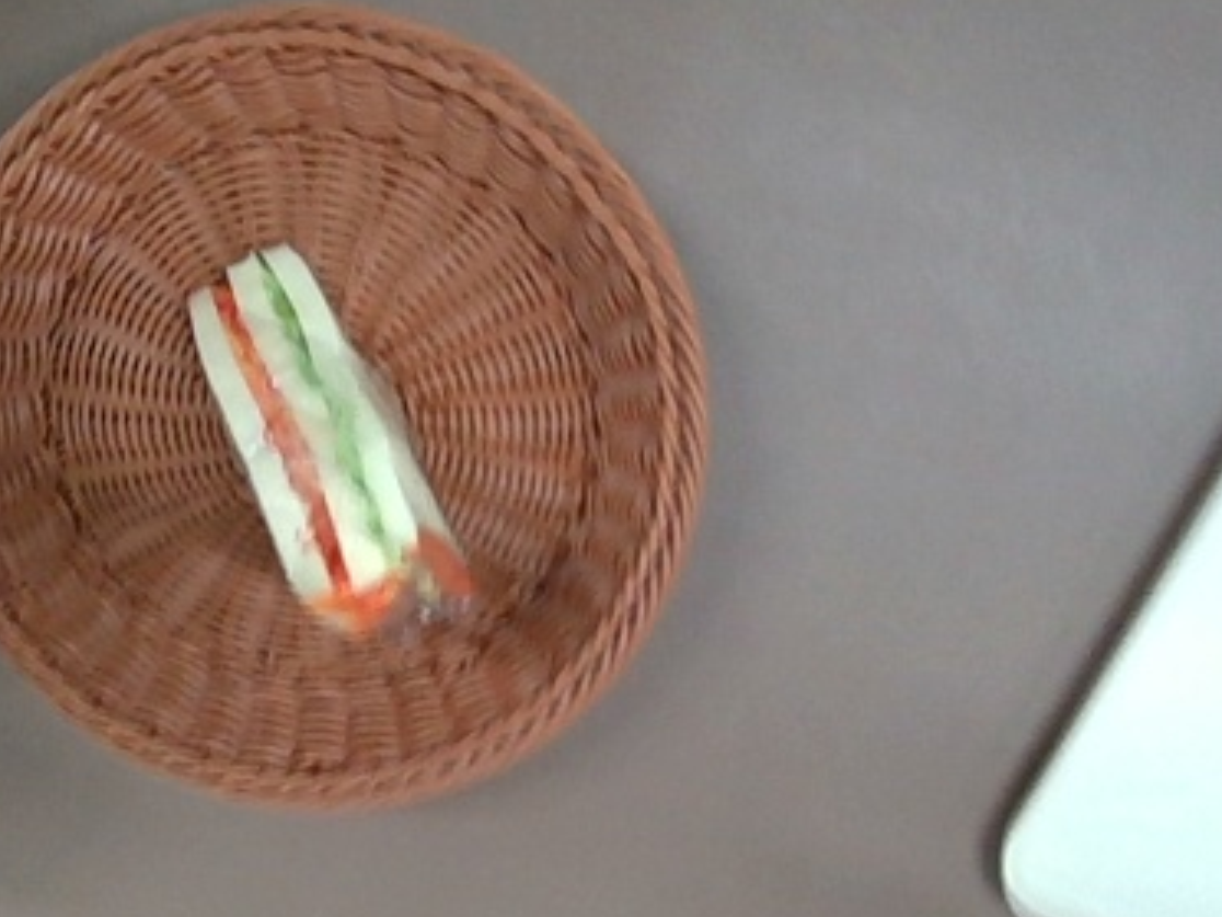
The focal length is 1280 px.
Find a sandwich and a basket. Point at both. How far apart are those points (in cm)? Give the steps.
Sandwich: pixel (316, 432), depth ≈ 43.0 cm
Basket: pixel (510, 274), depth ≈ 49.1 cm
Difference in the image plane ≈ 9.6 cm
Depth difference = 49.1 − 43.0 = 6.1 cm
Distance = √(difference in the image plane² + depth difference²) = √(9.6² + 6.1²) = 11.4 cm
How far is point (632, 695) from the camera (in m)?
0.542
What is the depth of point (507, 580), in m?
0.523
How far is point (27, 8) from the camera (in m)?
0.481
